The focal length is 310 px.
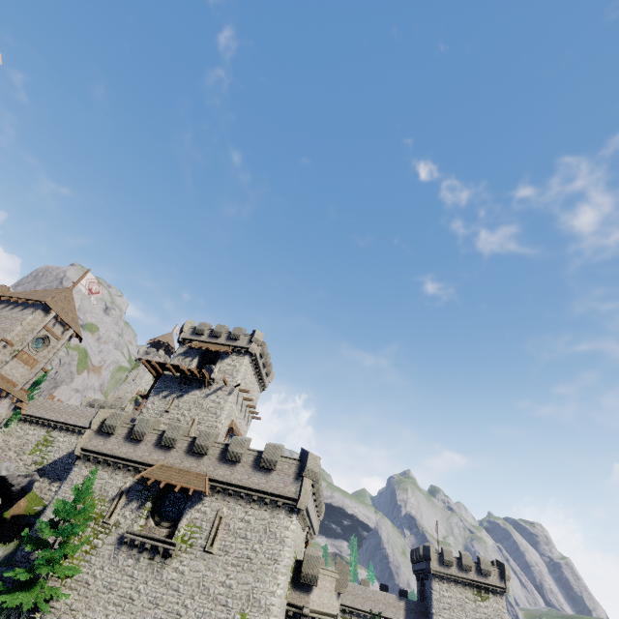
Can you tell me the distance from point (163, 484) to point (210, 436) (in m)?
4.62

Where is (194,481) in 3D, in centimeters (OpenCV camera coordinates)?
(-904, 1355, 2442)

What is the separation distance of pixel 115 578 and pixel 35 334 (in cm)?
2662

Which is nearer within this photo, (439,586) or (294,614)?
(294,614)

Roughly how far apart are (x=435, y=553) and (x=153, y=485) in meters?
43.6

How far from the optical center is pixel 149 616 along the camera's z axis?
20.0 metres

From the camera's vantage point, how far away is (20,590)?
18047 mm

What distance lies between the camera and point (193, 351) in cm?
4050

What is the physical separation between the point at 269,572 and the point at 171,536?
26.0 ft

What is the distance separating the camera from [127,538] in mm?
22703

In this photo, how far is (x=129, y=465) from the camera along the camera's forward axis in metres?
26.0

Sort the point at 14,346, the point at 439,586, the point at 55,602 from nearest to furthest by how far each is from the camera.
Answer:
the point at 55,602 → the point at 14,346 → the point at 439,586

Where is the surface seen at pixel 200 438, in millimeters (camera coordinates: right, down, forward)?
(-9338, 11082, 26562)

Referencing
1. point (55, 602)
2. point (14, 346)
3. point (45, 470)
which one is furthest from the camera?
point (45, 470)

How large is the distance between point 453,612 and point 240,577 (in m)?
39.4

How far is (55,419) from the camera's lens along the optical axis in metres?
43.1

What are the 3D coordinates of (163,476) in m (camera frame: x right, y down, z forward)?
(-11.60, 13.29, 24.66)

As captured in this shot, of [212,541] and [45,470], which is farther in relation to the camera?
[45,470]

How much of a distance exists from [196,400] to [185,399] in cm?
142

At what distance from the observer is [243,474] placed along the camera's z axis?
24969mm

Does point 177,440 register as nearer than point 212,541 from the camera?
No

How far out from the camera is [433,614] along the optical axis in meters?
42.0

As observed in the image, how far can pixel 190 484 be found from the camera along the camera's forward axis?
2414 centimetres
